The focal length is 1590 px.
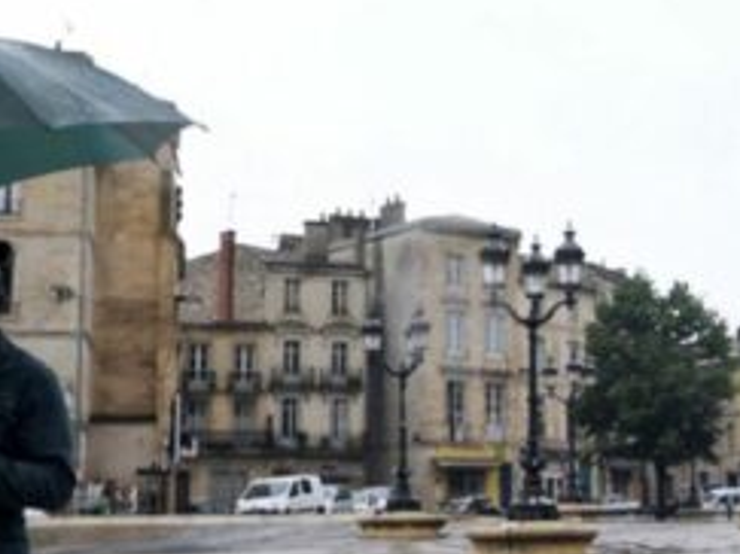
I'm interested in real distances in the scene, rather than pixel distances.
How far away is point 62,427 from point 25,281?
48.0 metres

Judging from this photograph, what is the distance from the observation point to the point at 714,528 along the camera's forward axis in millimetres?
32735

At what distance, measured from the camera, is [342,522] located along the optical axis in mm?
36892

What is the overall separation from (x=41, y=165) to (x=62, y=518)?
120 ft

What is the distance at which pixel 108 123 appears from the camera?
4.13 metres

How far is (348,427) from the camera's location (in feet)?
213

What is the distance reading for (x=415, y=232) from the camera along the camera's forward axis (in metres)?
67.0

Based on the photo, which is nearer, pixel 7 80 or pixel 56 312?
pixel 7 80

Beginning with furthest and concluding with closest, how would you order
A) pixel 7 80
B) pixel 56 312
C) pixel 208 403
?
pixel 208 403 → pixel 56 312 → pixel 7 80

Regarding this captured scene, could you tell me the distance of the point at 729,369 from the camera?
62.2 m

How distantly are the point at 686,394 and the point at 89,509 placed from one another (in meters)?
24.1

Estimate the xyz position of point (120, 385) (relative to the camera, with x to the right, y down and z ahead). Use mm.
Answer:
(-7863, 3517, 53951)

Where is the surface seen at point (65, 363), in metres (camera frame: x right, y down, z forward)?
(-8.98, 2.65, 50.77)

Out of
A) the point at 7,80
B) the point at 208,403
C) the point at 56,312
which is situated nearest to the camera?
the point at 7,80

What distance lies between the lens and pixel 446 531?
105 ft

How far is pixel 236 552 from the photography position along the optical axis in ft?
76.5

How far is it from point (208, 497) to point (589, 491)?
2022 centimetres

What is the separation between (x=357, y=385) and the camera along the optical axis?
65216mm

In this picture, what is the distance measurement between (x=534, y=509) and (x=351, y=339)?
46.7 meters

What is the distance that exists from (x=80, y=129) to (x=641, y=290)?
58.9 metres

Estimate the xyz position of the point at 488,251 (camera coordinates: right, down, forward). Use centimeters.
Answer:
(160, -35, 2151)
